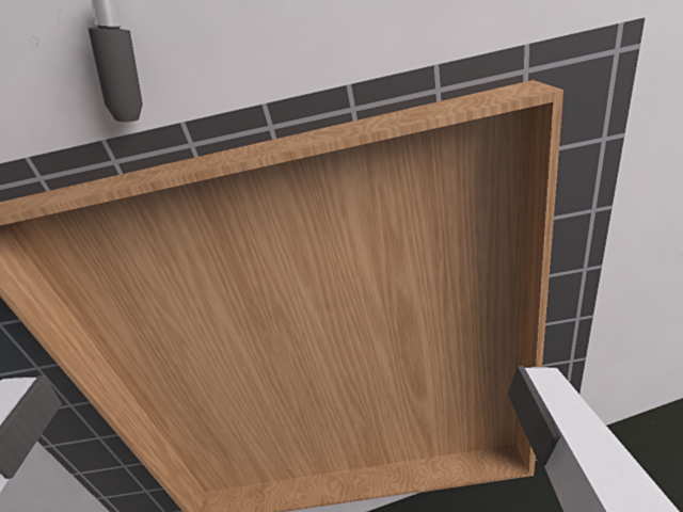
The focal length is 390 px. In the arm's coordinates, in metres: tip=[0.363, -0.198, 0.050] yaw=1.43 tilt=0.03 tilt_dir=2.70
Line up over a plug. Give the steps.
Plug: pixel (115, 62)
Going straight down, the gripper lands at: (308, 174)
Error right in the picture ≈ -0.080 m
Error up in the picture ≈ 0.056 m
Picture right, in the arm's axes = (cos(yaw), sin(yaw)) = (cos(1.43), sin(1.43)) = (0.140, 0.990)
Picture up, in the arm's axes = (-sin(yaw), cos(yaw)) = (-0.990, 0.140)
Move = error right · picture right + error up · picture up = -0.080 · (0.140, 0.990) + 0.056 · (-0.990, 0.140) = (-0.067, -0.071) m
New position = tip + move = (0.363, -0.198) + (-0.067, -0.071) = (0.296, -0.269) m
Distance to move = √((-0.067)² + (-0.071)²) = 0.098 m
Lined up already (within 0.02 m)? 0.098 ≥ 0.02, so no
